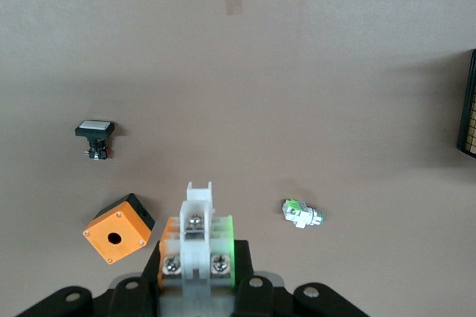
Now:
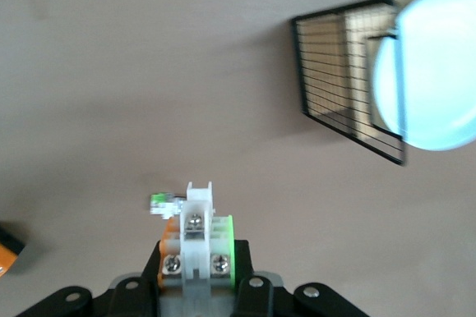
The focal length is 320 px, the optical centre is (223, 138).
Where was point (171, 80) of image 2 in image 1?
[335, 92]
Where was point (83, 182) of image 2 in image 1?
[223, 175]
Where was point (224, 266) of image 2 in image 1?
moved
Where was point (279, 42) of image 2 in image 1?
[455, 72]
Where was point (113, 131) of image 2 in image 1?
[265, 132]
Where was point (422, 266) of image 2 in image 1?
out of view
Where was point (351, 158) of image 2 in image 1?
out of view
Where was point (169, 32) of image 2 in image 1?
[346, 45]
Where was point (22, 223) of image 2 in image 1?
[157, 202]
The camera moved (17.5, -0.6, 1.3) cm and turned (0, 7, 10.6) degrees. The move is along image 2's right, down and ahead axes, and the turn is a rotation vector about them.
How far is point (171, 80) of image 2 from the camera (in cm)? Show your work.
Same point in image 1: (335, 92)
Lens distortion: small
Without the rotation = (335, 92) rotated by (0, -7, -10.6) degrees = (283, 78)
Disparity in x = 283 - 171 = 112 px
Pixels from centre = 283 - 223 = 60 px
Depth = (focal length * move right - pixels from centre * move ahead) / disparity = (320 * 17.5 - 60 * 1.3) / 112 = (5600 - 78) / 112 = 5522 / 112 = 49.3 cm
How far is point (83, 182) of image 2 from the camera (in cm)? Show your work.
Same point in image 1: (223, 175)
Lens distortion: small
Without the rotation = (223, 175) rotated by (0, -7, -10.6) degrees = (191, 178)
Disparity in x = 191 - 83 = 108 px
Pixels from centre = 191 - 223 = -32 px
Depth = (focal length * move right - pixels from centre * move ahead) / disparity = (320 * 17.5 - (-32) * 1.3) / 108 = (5600 - (-41.6)) / 108 = 5641.6 / 108 = 52.2 cm
